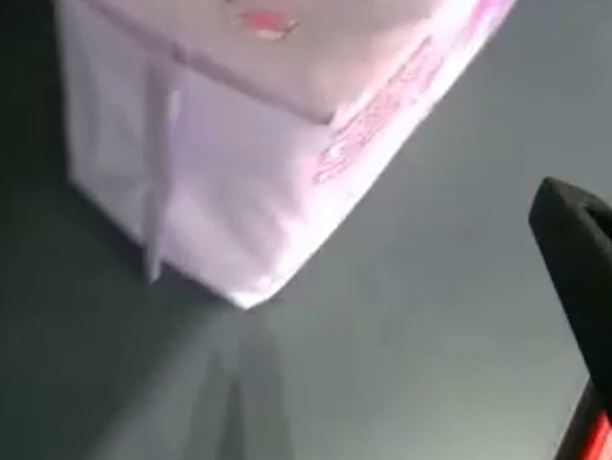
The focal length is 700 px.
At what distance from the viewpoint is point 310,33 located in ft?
0.607

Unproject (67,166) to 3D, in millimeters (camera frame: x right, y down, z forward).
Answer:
(-94, -25, 267)

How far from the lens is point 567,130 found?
0.326 m

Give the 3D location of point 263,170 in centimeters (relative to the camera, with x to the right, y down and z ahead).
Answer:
(-1.2, -1.5, 18.5)

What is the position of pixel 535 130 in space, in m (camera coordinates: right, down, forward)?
(0.098, -0.043, 0.323)

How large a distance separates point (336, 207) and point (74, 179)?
0.101 metres

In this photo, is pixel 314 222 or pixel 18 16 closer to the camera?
pixel 314 222

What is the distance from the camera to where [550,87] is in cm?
34.0

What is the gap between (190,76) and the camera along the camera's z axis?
172 millimetres

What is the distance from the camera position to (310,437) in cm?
22.9

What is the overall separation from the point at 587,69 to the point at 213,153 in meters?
0.230

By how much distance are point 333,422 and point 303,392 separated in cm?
1.4

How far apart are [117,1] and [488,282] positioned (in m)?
0.170

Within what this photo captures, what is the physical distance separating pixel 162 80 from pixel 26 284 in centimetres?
10.6

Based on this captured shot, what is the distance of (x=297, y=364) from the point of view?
24.2 cm

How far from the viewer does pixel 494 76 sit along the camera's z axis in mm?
338

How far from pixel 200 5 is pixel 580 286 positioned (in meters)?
0.117

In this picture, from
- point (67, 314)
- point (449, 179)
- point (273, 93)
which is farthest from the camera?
point (449, 179)

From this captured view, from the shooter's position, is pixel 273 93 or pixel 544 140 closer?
pixel 273 93

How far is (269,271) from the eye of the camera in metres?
0.225

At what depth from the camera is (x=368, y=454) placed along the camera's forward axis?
0.753ft

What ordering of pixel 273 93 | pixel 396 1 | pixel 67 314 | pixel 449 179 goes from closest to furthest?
pixel 273 93 → pixel 396 1 → pixel 67 314 → pixel 449 179

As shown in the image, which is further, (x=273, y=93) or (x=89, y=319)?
(x=89, y=319)
